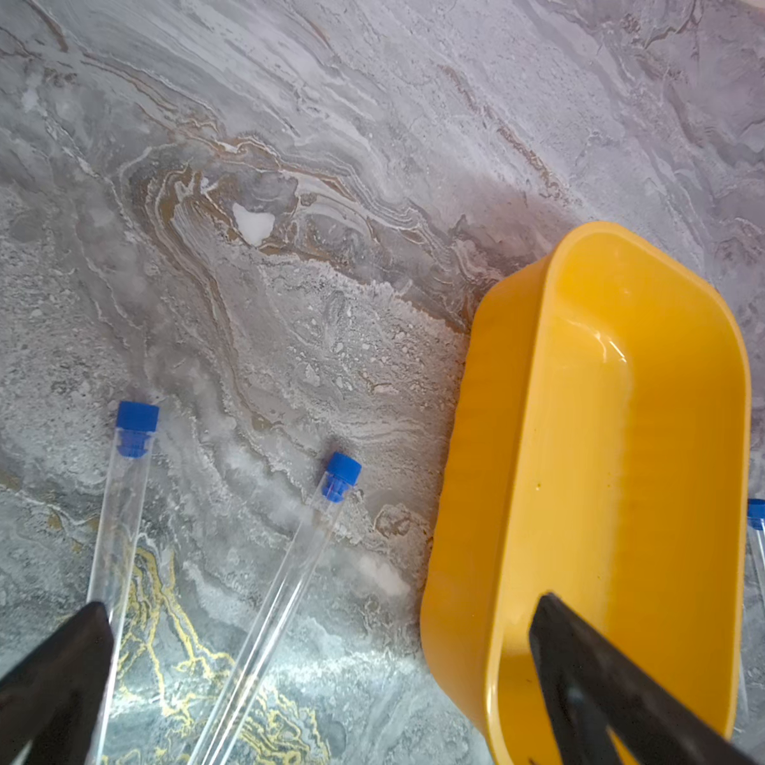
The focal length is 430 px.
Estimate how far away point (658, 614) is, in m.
0.25
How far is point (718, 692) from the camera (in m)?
0.22
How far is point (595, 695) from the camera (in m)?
0.07
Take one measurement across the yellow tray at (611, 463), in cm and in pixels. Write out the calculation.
Physical size ≈ 16.9 cm
Opposite edges: (441, 488), (747, 502)
Size in pixels = √((747 − 441)² + (502 − 488)²) = 306 px
